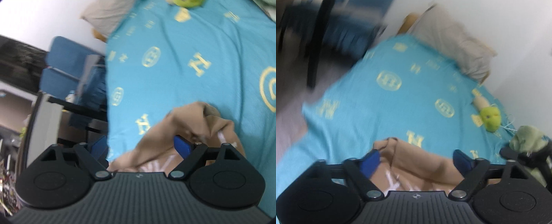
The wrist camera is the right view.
Q: How far into the scene is the blue sheet located at (396, 102), counting from the camera (millimeters)? No need to be exact. Reply in plain English.
A: 351 mm.
Q: Judging by depth only, is the spot at pixel (510, 39) nearer to the viewer than the spot at pixel (450, 100)?
A: No
Q: the depth at the spot at pixel (316, 56) (millimeters)? No need to be exact. Reply in plain English.
A: The depth is 572 mm.
